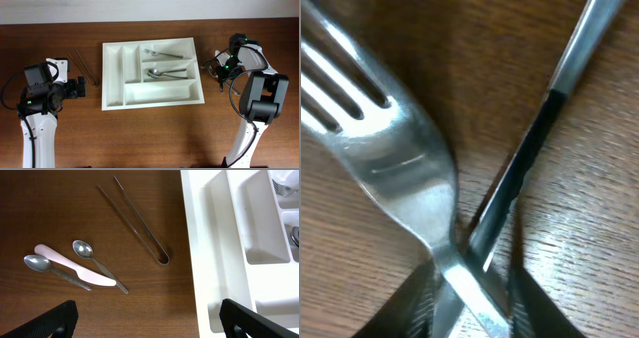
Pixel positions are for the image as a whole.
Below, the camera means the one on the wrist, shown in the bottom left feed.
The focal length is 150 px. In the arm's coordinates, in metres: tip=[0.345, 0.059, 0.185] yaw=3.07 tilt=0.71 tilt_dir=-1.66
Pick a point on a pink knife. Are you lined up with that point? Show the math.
Pink knife: pixel (75, 265)
Going straight down, the gripper lands at: (148, 298)
Offset right in the picture ≈ -0.141 m
Offset up in the picture ≈ 0.059 m
Picture right, in the arm's axes = (cos(yaw), sin(yaw)) = (cos(3.07), sin(3.07)) = (-0.997, 0.072)
Picture up, in the arm's axes = (-sin(yaw), cos(yaw)) = (-0.072, -0.997)
Move = offset right × picture right + offset up × picture up = -0.141 × (-0.997, 0.072) + 0.059 × (-0.072, -0.997) = (0.136, -0.069) m
New position = tip + move = (0.345, 0.059) + (0.136, -0.069) = (0.481, -0.010) m
Distance to move = √(0.136² + (-0.069)²) = 0.153 m
Lined up (within 0.02 m)? 0.153 ≥ 0.02, so no
